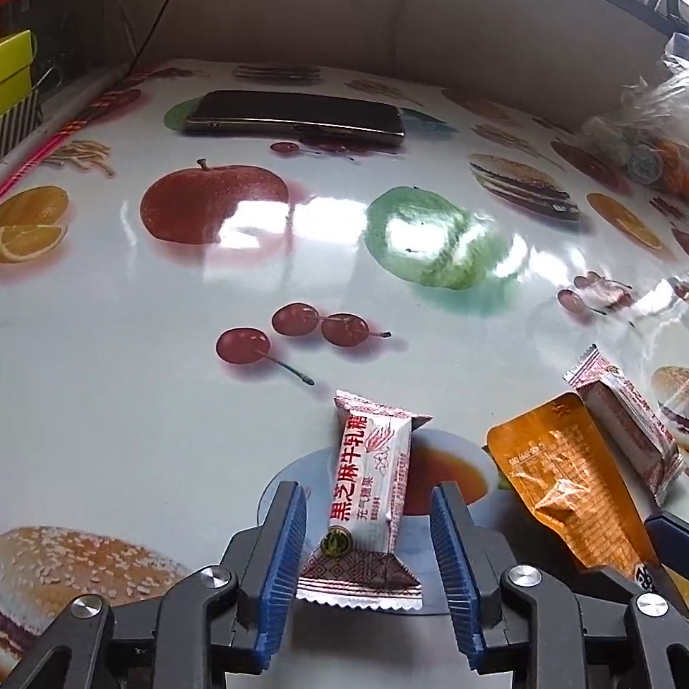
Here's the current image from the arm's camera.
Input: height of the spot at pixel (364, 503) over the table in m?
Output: Relative to the table, the height of the spot at pixel (364, 503) is 0.018 m.
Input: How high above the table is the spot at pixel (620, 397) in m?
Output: Measured up from the table, the spot at pixel (620, 397) is at 0.019 m.
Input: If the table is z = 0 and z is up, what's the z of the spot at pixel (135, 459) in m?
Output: The spot at pixel (135, 459) is 0.000 m above the table.
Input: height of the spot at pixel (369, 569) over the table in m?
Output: Relative to the table, the height of the spot at pixel (369, 569) is 0.015 m.
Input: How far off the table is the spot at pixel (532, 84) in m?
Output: Relative to the table, the height of the spot at pixel (532, 84) is 0.033 m.
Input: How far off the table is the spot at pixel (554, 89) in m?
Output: Relative to the table, the height of the spot at pixel (554, 89) is 0.038 m.
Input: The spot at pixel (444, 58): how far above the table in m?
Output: Measured up from the table, the spot at pixel (444, 58) is at 0.031 m.
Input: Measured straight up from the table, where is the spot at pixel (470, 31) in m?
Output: The spot at pixel (470, 31) is 0.075 m above the table.
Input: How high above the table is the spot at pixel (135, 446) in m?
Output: Measured up from the table, the spot at pixel (135, 446) is at 0.000 m.
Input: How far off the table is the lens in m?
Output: The lens's height over the table is 0.134 m.
